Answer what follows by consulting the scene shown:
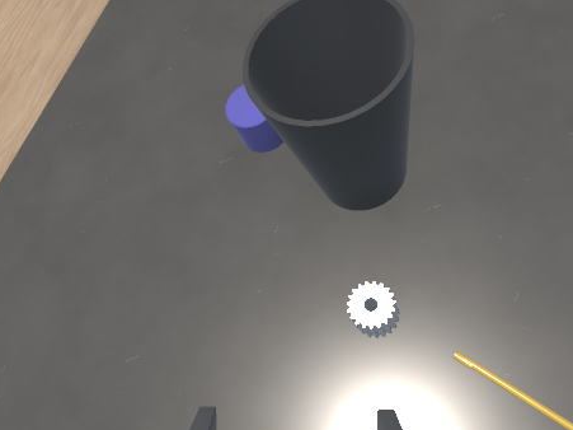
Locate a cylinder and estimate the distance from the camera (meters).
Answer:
(250, 122), 0.342 meters

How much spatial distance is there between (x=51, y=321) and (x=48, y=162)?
13.8 centimetres

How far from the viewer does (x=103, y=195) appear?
0.396 m

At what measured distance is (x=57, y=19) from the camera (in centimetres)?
70.2

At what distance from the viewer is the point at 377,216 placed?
0.323 metres

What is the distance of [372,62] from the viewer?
289 millimetres

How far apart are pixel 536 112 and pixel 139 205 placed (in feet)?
0.908

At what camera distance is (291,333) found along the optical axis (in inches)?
12.06

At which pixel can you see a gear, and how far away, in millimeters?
(370, 303), 286 millimeters

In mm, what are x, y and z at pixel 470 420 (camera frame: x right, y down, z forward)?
(95, 106, 259)

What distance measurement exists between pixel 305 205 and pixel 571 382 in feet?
0.597

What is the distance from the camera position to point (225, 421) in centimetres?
29.5

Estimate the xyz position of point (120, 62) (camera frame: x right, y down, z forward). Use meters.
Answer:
(-0.143, -0.130, 0.454)

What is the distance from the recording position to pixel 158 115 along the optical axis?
415 mm

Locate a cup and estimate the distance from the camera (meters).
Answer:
[336,76], 0.305 meters

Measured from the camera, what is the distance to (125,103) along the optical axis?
431 mm
